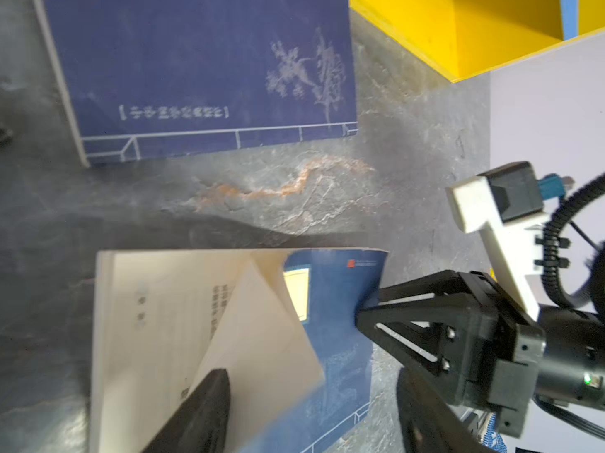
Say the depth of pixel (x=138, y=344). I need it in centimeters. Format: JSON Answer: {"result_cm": 11.1}
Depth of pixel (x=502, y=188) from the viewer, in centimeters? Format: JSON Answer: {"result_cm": 16.4}
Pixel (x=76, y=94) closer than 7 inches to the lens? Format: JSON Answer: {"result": true}
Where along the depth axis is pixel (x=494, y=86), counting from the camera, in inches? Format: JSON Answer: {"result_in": 26.5}
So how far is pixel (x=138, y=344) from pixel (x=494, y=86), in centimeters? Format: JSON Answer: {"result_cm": 85.9}
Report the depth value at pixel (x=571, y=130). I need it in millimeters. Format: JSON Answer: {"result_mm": 589}
